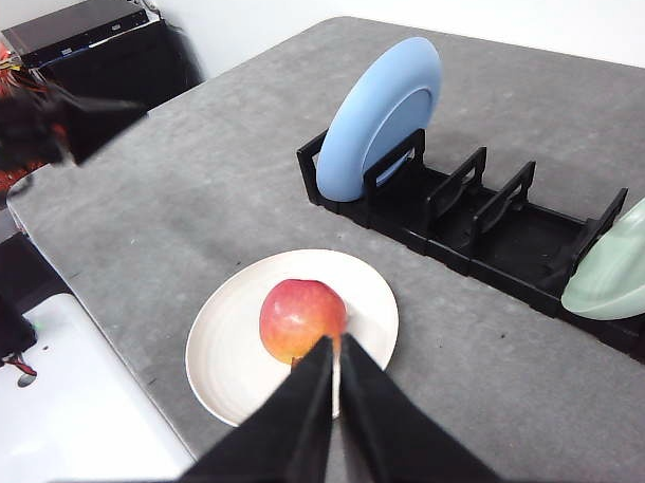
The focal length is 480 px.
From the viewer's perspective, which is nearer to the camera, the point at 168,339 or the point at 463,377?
the point at 463,377

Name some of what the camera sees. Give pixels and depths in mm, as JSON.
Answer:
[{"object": "plate", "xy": [224, 355], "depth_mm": 458}, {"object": "fruit", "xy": [299, 316], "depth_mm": 399}]

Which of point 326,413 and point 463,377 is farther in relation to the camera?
point 463,377

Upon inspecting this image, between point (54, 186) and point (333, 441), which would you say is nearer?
point (333, 441)

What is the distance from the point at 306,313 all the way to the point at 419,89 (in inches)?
10.22

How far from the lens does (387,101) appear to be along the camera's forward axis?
1.494 ft

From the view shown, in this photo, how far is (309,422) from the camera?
81 mm

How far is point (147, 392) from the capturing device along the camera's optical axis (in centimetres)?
45.7

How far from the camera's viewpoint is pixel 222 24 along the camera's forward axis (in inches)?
58.03

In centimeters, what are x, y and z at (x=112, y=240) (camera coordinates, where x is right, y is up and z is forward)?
(-27.4, 0.1, 63.6)

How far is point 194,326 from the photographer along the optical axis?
1.546 ft

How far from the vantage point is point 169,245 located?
1.992 ft

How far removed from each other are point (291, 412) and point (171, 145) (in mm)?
775

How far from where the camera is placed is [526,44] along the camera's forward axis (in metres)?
0.815

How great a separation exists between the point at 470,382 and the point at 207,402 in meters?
0.223

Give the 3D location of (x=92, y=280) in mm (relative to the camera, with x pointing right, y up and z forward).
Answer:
(-276, -47, 586)

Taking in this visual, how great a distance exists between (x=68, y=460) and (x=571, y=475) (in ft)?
1.333

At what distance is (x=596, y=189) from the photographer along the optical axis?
0.537 meters
